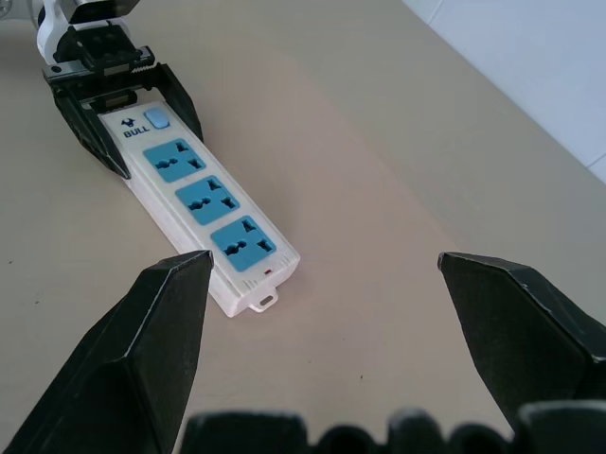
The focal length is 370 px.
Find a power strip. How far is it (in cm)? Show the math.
Pixel: (199, 205)
Opposite edges: (124, 109), (275, 301)
Apparent size = √((275 − 124)² + (301 − 109)²) = 244 px
Actual size ≈ 17.9 cm
Depth = focal length × actual size ÷ apparent size = 370 × 17.9 ÷ 244 = 27.1 cm
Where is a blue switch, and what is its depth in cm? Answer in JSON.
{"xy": [156, 115], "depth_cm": 27.8}
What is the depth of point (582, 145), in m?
0.487
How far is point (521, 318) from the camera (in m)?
0.070
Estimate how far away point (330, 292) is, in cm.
29.6
